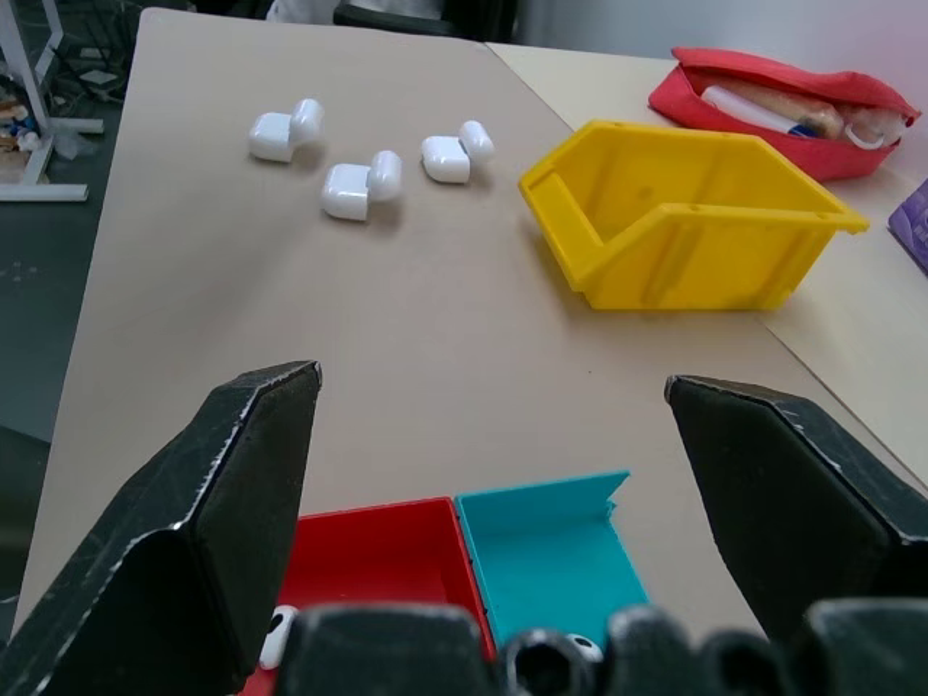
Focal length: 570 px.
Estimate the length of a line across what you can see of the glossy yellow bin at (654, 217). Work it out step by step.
Actual span ≈ 19.3 cm
Edges: (534, 212), (866, 227)
Span in the image = √((866 - 534)² + (227 - 212)²) = 332 px
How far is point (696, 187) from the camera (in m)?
0.412
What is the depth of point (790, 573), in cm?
6.8
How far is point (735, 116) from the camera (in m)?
0.569
